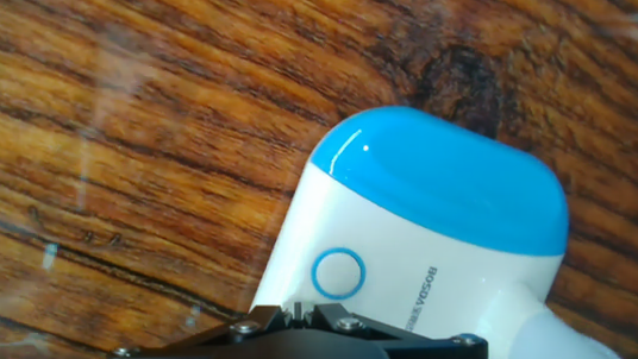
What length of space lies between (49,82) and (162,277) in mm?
107

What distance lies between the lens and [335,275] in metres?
0.261

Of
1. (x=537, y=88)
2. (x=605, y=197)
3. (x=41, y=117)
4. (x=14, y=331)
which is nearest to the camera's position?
(x=41, y=117)

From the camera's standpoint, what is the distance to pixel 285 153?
10.66 inches

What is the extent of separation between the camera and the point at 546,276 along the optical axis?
0.296 meters

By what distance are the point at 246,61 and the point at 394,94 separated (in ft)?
0.259

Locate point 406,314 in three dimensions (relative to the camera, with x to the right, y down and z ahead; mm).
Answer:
(44, 67, 272)

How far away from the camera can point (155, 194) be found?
261mm

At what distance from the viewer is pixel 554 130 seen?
1.018 feet

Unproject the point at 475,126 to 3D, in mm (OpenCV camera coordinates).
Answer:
(86, -29, 297)

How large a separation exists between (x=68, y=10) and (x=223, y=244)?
130mm

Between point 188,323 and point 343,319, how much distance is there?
0.541ft

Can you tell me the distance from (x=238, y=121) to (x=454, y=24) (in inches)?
4.83

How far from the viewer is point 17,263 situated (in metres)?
0.252

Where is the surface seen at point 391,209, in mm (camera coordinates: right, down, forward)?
(35, 15, 260)

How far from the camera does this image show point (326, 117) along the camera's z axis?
0.272 metres

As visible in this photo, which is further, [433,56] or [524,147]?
[524,147]

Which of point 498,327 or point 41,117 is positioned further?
point 498,327

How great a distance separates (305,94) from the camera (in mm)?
266

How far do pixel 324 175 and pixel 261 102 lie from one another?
4.8cm

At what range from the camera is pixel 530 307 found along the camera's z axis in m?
0.272

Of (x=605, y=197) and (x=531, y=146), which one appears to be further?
(x=605, y=197)

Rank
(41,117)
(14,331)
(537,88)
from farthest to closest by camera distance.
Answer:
(537,88), (14,331), (41,117)
